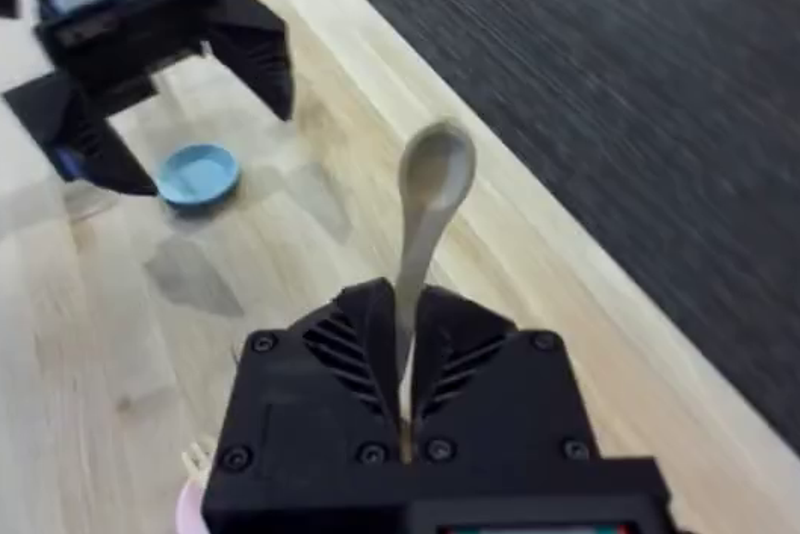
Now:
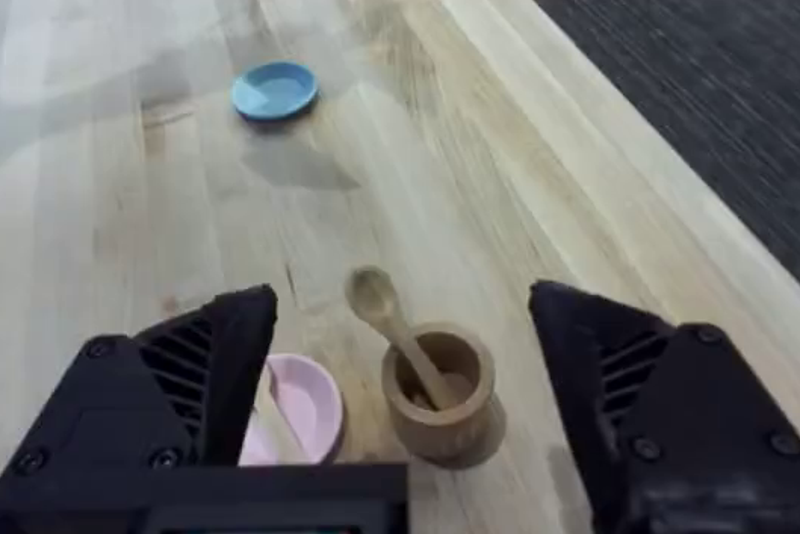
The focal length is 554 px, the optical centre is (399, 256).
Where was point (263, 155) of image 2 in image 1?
[195, 240]
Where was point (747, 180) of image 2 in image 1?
[632, 172]
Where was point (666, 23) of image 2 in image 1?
[548, 28]
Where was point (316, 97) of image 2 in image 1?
[239, 177]
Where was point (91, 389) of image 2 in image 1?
on the gripper
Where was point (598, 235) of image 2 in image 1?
[504, 290]
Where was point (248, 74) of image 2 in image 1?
[168, 161]
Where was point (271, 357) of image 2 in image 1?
hidden
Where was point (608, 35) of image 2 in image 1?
[498, 42]
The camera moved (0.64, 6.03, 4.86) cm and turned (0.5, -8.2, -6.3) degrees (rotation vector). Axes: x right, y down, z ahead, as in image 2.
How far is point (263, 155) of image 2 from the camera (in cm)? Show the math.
In image 1: (195, 240)
Lens distortion: small
Without the rotation = (195, 240) rotated by (-0.5, 8.2, 6.3) degrees = (284, 228)
Shift in y = 228 - 155 = 73 px
Pixels from centre = 228 - 256 = -28 px
Depth = (focal length * move down - pixels from centre * move ahead) / shift = (554 * 6.03 - (-28) * 4.86) / 73 = (3340.62 - (-136.08)) / 73 = 3476.7 / 73 = 47.6 cm
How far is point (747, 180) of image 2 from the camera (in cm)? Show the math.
In image 1: (632, 172)
Lens distortion: small
Without the rotation = (632, 172) rotated by (-0.5, 8.2, 6.3) degrees = (740, 203)
Shift in y = 203 - 180 = 23 px
Pixels from centre = 203 - 256 = -53 px
Depth = (focal length * move down - pixels from centre * move ahead) / shift = (554 * 6.03 - (-53) * 4.86) / 23 = (3340.62 - (-257.58)) / 23 = 3598.2 / 23 = 156.4 cm
